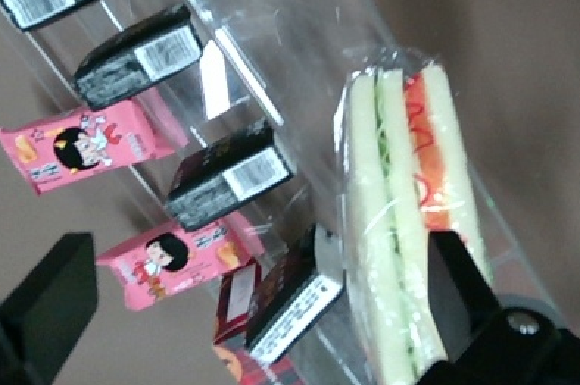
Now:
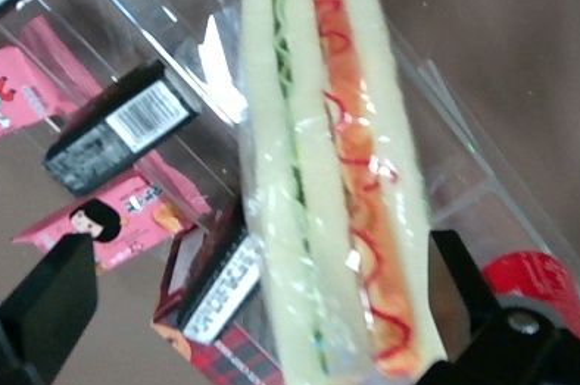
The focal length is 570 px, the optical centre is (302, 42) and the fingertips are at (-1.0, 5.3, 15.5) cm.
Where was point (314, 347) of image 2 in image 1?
[408, 358]
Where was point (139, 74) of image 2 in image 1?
[249, 139]
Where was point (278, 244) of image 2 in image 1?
[381, 283]
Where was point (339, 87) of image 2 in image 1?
[426, 172]
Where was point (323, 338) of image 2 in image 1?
[413, 352]
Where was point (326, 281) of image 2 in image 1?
[416, 312]
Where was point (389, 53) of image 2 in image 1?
[462, 150]
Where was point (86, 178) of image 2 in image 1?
[198, 218]
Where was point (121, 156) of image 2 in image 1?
[229, 203]
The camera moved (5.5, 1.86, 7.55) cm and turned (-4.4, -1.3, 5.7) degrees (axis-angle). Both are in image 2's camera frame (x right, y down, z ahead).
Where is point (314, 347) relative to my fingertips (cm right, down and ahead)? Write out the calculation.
In image 1: (408, 358)
Lens distortion: small
Corrected for the turn = (408, 358) rotated by (4.4, 1.3, -5.7) degrees = (445, 292)
Shift in x = 445 - 314 = 131 px
Pixels from centre = 445 - 302 = 143 px
Depth = (focal length * move right - pixels from centre * move ahead) / shift = (570 * 5.5 - 143 * 7.55) / 131 = (3135 - 1079.65) / 131 = 2055.35 / 131 = 15.7 cm
Right of the camera = (x - centre x) * depth / focal length = (314 - 302) * 15.7 / 570 = 0.3 cm
Down from the camera = (y - centre y) * depth / focal length = (347 - 42) * 15.7 / 570 = 8.4 cm
Offset = (right, down, depth) - fingertips = (0.3, 8.4, 15.7) - (-1.0, 5.3, 15.5) = (1.3, 3.1, 0.2) cm
Between the fingers? no
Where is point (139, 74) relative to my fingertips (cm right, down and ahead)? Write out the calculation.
In image 1: (249, 139)
Lens distortion: small
Corrected for the turn = (249, 139) rotated by (4.4, 1.3, -5.7) degrees = (270, 98)
Shift in x = 270 - 139 = 131 px
Pixels from centre = 270 - 302 = -32 px
Depth = (focal length * move right - pixels from centre * move ahead) / shift = (570 * 5.5 - (-32) * 7.55) / 131 = (3135 - (-241.6)) / 131 = 3376.6 / 131 = 25.8 cm
Right of the camera = (x - centre x) * depth / focal length = (139 - 302) * 25.8 / 570 = -7.4 cm
Down from the camera = (y - centre y) * depth / focal length = (74 - 42) * 25.8 / 570 = 1.4 cm
Offset = (right, down, depth) - fingertips = (-7.4, 1.4, 25.8) - (-1.0, 5.3, 15.5) = (-6.4, -3.9, 10.3) cm
Between the fingers? no
